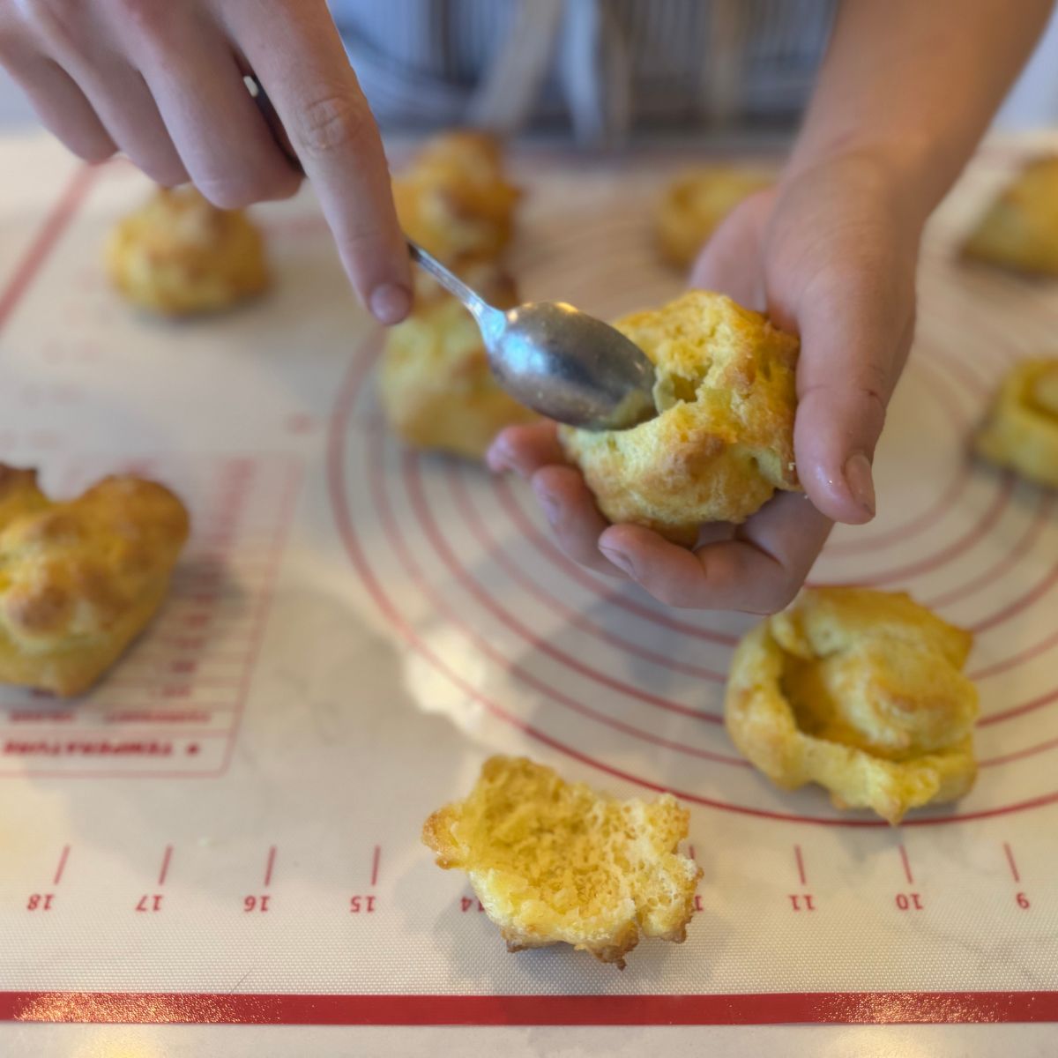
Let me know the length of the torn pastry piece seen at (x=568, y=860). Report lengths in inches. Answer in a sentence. The actual length of the torn pastry piece seen at (x=568, y=860) is close to 2.5 inches.
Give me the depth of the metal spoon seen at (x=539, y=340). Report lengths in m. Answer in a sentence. From the viewpoint of this photo, the metal spoon seen at (x=539, y=340) is 0.344 metres away.
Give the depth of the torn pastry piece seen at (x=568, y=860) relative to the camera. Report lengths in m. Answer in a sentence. The distance from the camera to the torn pastry piece seen at (x=568, y=860) is 0.329 metres.
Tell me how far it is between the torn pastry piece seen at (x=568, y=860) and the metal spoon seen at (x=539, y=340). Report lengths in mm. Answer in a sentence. Measured point to point, the torn pastry piece seen at (x=568, y=860) and the metal spoon seen at (x=539, y=340) are 123 millimetres apart.
